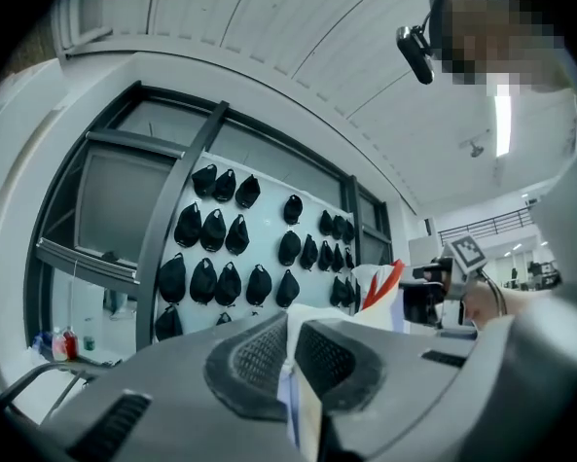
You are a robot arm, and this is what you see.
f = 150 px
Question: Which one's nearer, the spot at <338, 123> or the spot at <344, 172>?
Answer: the spot at <338, 123>

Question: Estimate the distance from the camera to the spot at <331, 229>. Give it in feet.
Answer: 5 feet

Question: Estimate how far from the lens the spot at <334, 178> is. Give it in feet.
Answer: 6 feet

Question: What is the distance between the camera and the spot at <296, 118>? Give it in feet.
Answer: 4 feet

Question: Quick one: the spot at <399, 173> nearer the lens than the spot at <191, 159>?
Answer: no

